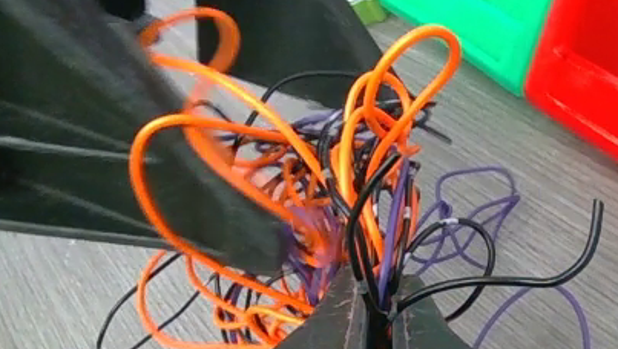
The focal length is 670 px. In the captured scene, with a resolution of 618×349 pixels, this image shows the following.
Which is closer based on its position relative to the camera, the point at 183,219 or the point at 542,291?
the point at 183,219

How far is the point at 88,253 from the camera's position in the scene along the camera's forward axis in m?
0.404

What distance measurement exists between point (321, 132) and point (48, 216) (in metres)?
0.067

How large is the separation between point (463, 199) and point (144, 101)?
7.81 inches

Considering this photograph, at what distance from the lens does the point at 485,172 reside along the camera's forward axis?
310 mm

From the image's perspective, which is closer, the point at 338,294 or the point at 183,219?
the point at 338,294

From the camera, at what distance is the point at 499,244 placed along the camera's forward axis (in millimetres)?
285

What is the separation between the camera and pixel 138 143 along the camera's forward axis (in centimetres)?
14.3

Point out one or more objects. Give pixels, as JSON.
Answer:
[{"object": "cables", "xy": [309, 192]}]

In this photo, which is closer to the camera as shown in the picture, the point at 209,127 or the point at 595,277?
the point at 209,127

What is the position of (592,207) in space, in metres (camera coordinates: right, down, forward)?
(0.121, 0.014, 0.270)

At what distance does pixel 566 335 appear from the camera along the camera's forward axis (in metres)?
0.248

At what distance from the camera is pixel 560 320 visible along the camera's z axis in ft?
0.828

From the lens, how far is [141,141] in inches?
5.63

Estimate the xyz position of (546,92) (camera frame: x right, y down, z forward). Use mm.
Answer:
(102, -35, 276)

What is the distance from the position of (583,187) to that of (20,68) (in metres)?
0.226

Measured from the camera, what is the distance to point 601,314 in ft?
0.806
